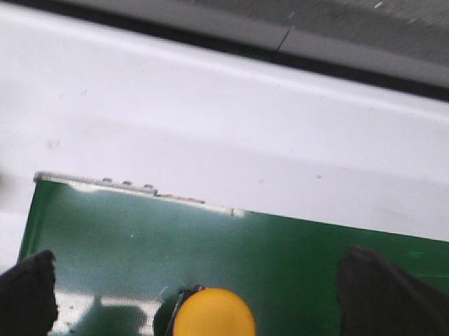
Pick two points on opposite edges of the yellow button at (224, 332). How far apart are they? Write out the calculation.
Actual size ≈ 3.5 cm
Edge pixels: (173, 332), (255, 332)
Apparent size = 255 - 173 = 82 px
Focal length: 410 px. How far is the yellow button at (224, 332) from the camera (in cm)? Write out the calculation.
Distance from the camera = focal length · actual size / apparent size = 410 · 3.5 / 82 = 17.5 cm
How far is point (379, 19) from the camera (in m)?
0.321
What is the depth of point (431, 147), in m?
0.397
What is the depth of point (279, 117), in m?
0.381
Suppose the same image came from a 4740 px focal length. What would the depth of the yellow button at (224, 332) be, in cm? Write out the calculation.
Distance from the camera = focal length · actual size / apparent size = 4740 · 3.5 / 82 = 202.3 cm
